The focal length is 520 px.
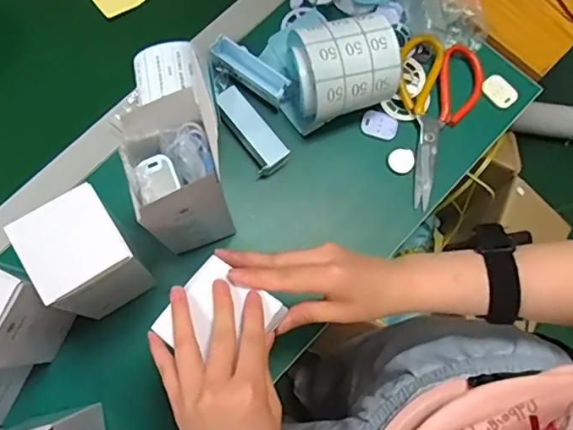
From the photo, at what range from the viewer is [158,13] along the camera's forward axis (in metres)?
1.143

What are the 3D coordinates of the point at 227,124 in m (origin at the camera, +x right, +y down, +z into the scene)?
(-0.066, -0.101, 0.582)

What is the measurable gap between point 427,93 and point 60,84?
3.010 ft

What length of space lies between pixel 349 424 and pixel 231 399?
16.9 centimetres

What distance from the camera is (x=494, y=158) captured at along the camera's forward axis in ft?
3.136

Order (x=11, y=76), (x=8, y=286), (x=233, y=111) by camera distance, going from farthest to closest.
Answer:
(x=11, y=76), (x=233, y=111), (x=8, y=286)

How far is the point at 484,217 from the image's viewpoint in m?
1.001

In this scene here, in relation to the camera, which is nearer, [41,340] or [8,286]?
[8,286]

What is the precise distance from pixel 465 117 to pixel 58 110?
0.967 metres

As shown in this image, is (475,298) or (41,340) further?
(41,340)

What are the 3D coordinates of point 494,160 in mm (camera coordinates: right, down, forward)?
(368, -97, 956)

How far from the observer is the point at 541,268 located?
393mm

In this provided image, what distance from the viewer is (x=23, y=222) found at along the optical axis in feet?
1.257

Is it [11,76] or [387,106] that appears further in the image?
[11,76]

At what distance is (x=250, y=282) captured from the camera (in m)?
0.376

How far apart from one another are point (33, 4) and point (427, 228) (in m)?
0.996

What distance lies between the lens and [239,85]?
0.601 meters

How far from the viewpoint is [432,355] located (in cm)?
45.2

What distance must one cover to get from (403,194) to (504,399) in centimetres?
29.2

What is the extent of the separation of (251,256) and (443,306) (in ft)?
0.488

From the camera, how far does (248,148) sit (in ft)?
1.909

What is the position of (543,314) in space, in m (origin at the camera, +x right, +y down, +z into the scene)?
(0.190, 0.074, 0.402)

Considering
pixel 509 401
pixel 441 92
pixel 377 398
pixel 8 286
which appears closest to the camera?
pixel 509 401
